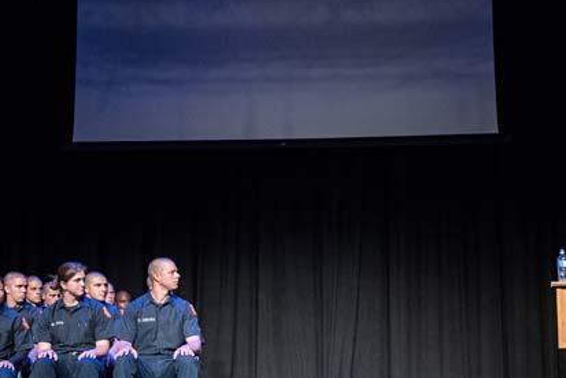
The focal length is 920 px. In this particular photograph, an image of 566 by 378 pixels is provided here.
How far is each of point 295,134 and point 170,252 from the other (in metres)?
1.57

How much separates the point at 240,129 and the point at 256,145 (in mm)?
199

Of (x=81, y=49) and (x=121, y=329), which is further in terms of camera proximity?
(x=81, y=49)

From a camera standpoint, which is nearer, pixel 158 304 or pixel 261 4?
pixel 158 304

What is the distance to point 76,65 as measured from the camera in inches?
323

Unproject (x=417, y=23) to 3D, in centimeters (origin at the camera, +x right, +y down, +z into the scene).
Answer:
(113, -139, 784)

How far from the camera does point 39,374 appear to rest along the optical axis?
5.25m

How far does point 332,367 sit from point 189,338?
2784 mm

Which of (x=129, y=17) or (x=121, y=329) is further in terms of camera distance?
(x=129, y=17)

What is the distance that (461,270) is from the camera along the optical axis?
803 centimetres

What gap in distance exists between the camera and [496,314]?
794 centimetres

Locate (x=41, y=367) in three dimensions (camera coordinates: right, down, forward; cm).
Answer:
(-139, 103, 525)

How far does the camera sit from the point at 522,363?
7.84m

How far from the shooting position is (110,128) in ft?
26.3

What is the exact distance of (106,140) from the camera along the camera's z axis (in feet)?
26.3

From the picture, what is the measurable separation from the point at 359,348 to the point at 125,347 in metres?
3.06

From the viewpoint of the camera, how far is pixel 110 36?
319 inches

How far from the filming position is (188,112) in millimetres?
7946

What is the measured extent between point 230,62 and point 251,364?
2.64m

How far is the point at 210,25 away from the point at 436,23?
1.93 m

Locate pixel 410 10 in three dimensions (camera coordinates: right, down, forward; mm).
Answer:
(1076, -1508, 7841)
